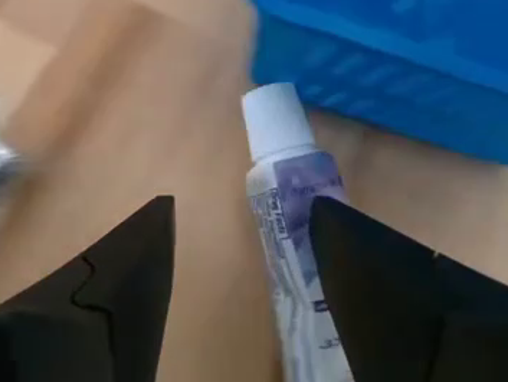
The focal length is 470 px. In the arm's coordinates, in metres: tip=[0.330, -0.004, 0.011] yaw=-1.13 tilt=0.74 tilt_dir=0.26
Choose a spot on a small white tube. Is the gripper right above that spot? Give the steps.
Small white tube: pixel (294, 176)
Going straight down, the gripper lands at: (231, 233)
Gap right in the picture ≈ 0.010 m
Gap up in the picture ≈ 0.010 m
Picture right, in the arm's axes = (cos(yaw), sin(yaw)) = (cos(-1.13), sin(-1.13)) = (0.427, -0.904)
Picture up, in the arm's axes = (-sin(yaw), cos(yaw)) = (0.904, 0.427)
Move = gap right × picture right + gap up × picture up = 0.010 × (0.427, -0.904) + 0.010 × (0.904, 0.427) = (0.013, -0.005) m
New position = tip + move = (0.330, -0.004) + (0.013, -0.005) = (0.343, -0.009) m
Length of the move = √(0.013² + (-0.005)²) = 0.014 m
Lined up (within 0.02 m)? 0.014 < 0.02, so yes
